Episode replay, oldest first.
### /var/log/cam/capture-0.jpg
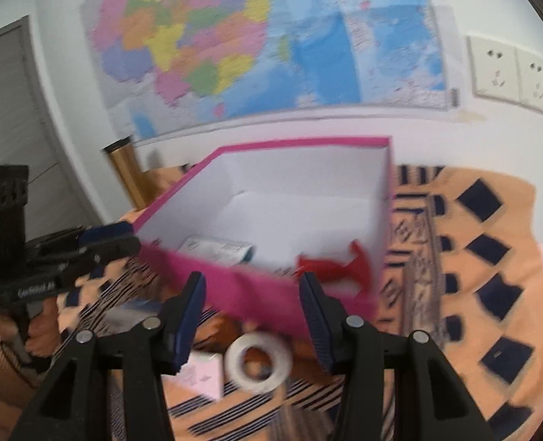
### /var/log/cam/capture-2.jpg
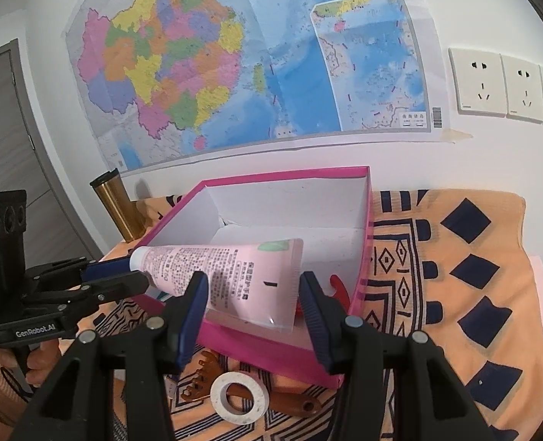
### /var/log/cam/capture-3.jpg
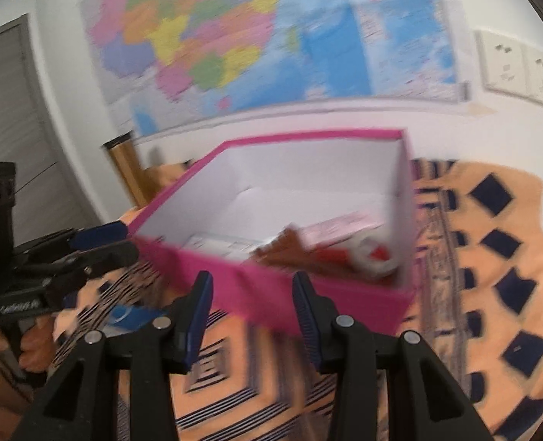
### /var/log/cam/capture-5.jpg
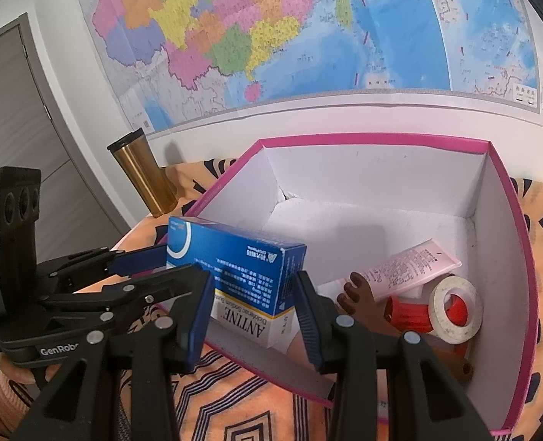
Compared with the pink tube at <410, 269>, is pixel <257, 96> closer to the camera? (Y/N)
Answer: N
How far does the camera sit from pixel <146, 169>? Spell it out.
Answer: Forty-three centimetres
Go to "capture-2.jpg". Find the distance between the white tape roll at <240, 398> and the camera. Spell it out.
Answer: Nineteen centimetres
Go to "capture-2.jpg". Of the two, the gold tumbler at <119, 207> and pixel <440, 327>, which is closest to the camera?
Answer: Pixel <440, 327>
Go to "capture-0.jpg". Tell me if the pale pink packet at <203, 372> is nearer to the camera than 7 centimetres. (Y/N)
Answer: N
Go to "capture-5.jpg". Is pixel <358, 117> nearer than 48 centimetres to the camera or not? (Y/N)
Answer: Y
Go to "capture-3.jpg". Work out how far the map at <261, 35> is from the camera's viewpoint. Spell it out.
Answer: Twenty-nine centimetres
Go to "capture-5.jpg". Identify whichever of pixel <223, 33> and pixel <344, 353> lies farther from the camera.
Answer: Pixel <223, 33>
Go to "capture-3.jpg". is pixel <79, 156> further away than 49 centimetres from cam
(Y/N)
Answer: Y
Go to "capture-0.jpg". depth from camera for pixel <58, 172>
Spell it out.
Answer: Ninety-five centimetres
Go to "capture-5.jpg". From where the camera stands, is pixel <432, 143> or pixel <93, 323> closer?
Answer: Pixel <93, 323>
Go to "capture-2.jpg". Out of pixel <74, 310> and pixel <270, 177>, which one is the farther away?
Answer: Pixel <270, 177>
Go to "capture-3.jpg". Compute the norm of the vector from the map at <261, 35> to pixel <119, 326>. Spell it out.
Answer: Forty-six centimetres
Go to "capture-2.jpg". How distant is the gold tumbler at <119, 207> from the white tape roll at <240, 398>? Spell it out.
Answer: Fifty-two centimetres
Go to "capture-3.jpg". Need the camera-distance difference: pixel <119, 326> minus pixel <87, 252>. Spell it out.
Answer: Nine centimetres
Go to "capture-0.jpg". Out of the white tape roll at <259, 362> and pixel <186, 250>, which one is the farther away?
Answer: Pixel <186, 250>
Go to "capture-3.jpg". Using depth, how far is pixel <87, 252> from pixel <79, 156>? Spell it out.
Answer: One hundred thirty-nine centimetres
